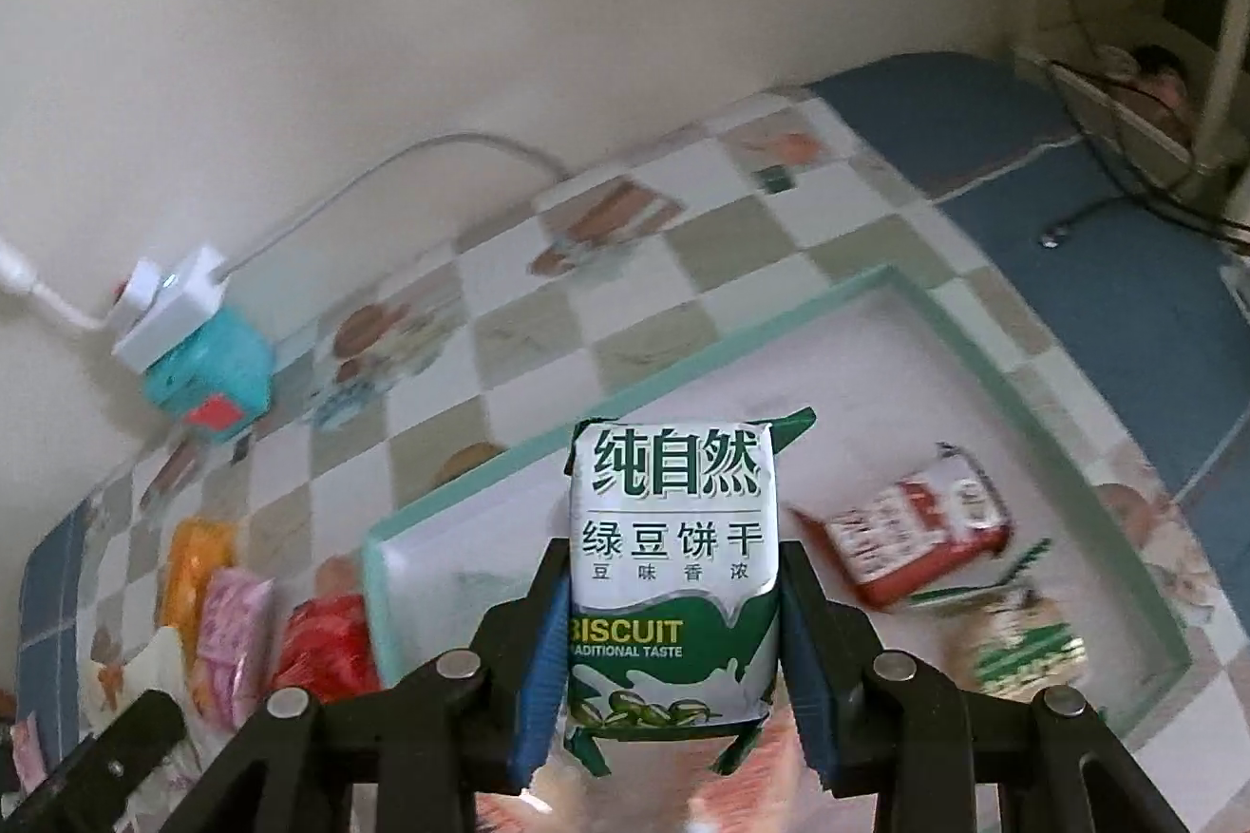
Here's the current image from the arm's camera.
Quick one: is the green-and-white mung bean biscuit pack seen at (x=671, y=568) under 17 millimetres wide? no
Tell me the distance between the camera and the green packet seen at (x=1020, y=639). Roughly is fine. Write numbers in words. one hundred seventy millimetres
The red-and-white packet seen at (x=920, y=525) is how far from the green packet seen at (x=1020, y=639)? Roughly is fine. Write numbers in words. sixty millimetres
